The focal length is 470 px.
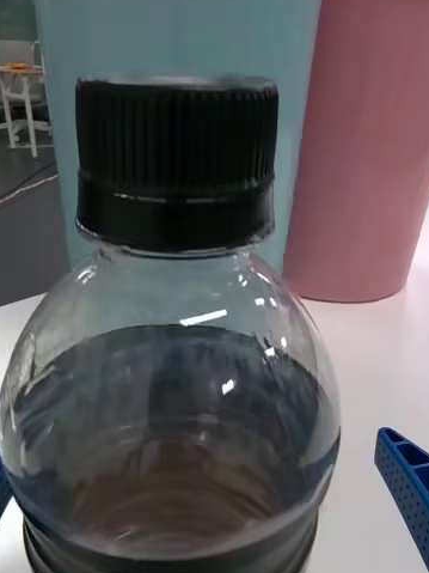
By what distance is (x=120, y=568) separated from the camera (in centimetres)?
7.4

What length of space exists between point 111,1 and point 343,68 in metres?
0.165

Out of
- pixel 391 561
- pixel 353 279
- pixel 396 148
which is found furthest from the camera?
pixel 353 279

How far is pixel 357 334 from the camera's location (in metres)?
0.350

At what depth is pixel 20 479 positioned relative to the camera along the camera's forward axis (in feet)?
0.264

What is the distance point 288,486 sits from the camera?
0.079 metres

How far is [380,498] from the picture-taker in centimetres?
21.7

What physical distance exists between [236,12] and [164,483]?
0.205 metres

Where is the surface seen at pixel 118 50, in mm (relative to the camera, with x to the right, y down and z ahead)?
(-43, -106, 216)

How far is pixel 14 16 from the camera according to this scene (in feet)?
19.330

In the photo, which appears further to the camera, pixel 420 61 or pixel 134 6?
pixel 420 61

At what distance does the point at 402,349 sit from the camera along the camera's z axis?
13.13 inches

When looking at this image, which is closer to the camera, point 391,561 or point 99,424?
point 99,424

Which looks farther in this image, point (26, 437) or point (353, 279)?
point (353, 279)

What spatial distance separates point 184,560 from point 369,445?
0.661 feet

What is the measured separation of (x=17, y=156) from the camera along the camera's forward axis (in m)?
4.350

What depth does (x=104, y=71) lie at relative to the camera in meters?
0.223

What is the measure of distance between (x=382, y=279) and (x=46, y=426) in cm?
35.5

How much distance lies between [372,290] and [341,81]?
16.4cm

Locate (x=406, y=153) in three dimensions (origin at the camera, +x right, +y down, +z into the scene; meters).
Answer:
(0.135, -0.093, 0.336)

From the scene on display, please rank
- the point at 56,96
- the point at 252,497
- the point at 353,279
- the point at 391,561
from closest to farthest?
the point at 252,497 → the point at 391,561 → the point at 56,96 → the point at 353,279

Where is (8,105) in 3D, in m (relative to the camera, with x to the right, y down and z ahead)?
(-1.962, -1.720, 4.504)

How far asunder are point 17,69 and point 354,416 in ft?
15.000
